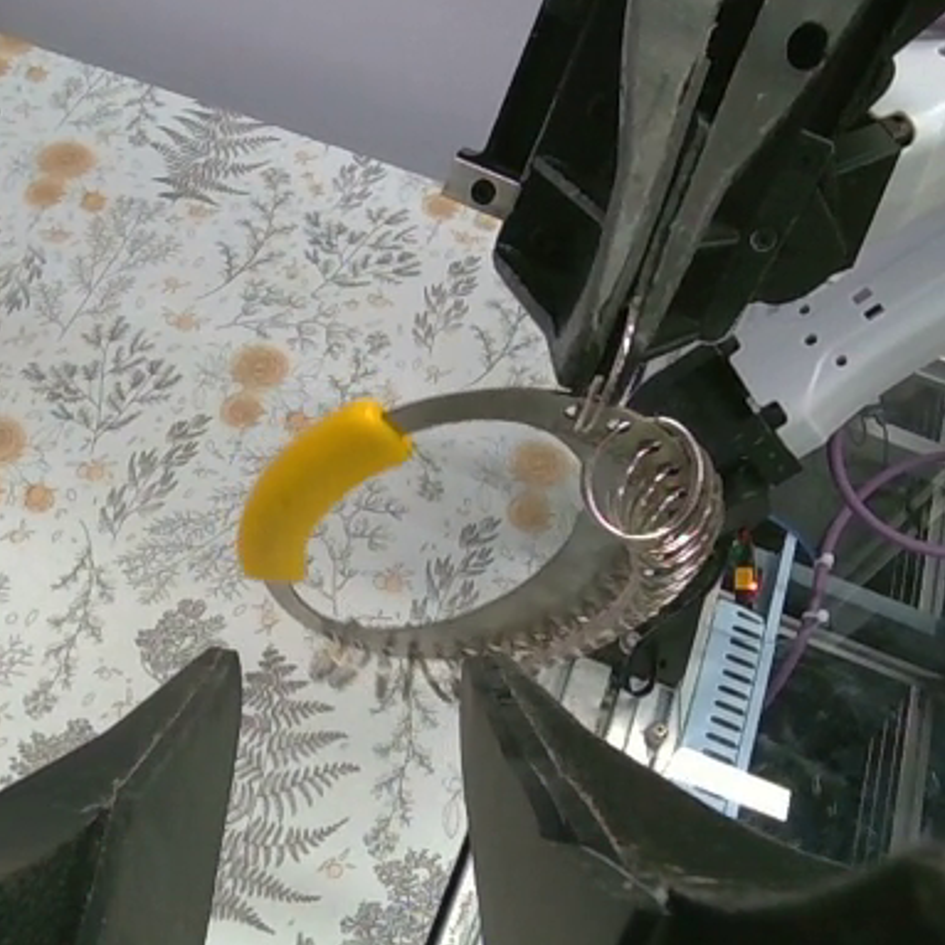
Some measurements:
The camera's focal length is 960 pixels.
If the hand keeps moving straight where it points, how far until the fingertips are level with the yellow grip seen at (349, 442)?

About 1.6 inches, forward only.

